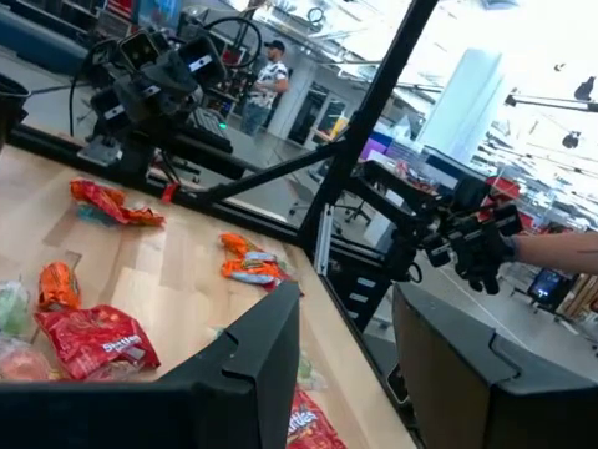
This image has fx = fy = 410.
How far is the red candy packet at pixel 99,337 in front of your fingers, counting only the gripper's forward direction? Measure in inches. 6.8 in
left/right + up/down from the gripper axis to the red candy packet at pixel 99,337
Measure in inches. 7.1 in to the left; 5.3 in down
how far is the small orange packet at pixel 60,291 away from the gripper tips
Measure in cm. 33.8 cm
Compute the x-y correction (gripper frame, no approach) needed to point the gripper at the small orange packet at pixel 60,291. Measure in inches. 9.2 in to the left; 4.6 in down
